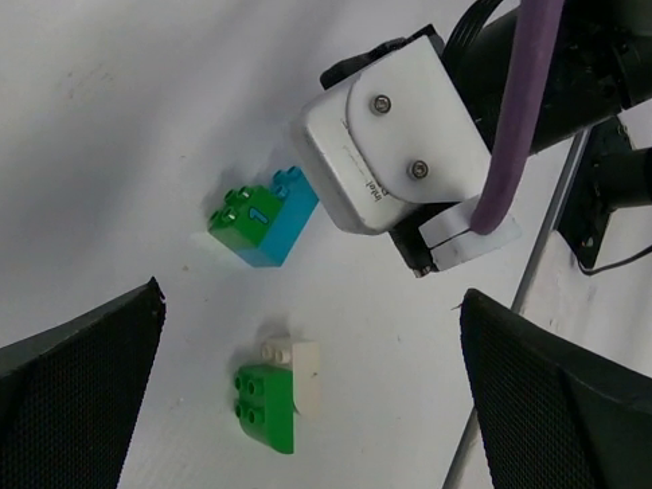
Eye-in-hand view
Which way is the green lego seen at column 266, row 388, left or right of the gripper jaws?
Easy: left.

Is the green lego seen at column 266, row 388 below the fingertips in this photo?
Yes.

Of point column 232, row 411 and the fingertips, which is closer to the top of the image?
The fingertips are nearer the top of the image than point column 232, row 411.

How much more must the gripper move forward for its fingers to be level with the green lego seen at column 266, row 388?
3.9 cm forward.

